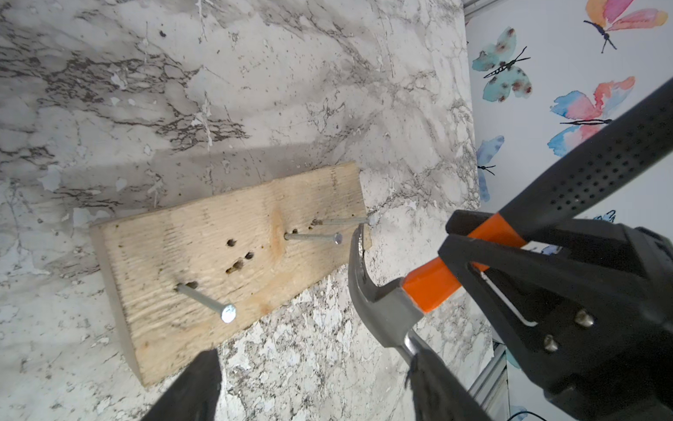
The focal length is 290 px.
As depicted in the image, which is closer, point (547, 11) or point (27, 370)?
point (27, 370)

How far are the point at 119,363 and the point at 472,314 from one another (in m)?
0.576

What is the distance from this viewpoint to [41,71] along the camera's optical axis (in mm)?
138

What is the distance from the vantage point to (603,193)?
5.30 inches

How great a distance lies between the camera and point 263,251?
19.1cm

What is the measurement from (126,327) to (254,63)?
0.660 feet

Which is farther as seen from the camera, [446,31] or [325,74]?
[446,31]

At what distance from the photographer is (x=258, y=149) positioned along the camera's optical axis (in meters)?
0.238

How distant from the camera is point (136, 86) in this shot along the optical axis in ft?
0.562

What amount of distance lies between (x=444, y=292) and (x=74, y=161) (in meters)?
0.220

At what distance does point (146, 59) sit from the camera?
0.176 m

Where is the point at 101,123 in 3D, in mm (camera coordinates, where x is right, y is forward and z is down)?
(-138, 157, -48)

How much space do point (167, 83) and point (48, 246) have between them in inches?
4.48

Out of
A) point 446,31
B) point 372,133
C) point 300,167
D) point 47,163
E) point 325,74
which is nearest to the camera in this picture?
point 47,163

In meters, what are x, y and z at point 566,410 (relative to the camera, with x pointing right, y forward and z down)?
(0.098, 0.140, 0.081)

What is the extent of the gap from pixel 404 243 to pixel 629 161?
0.290 m

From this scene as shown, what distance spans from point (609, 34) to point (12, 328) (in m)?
0.835

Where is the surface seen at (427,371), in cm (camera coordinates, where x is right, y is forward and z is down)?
(2.5, 8.8, 4.3)

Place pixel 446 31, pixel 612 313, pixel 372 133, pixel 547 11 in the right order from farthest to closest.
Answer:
pixel 547 11
pixel 446 31
pixel 372 133
pixel 612 313

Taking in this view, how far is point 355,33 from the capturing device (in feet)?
1.138

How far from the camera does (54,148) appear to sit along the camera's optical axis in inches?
5.57

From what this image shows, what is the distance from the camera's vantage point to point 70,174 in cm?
14.7

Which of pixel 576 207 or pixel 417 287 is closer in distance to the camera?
pixel 576 207
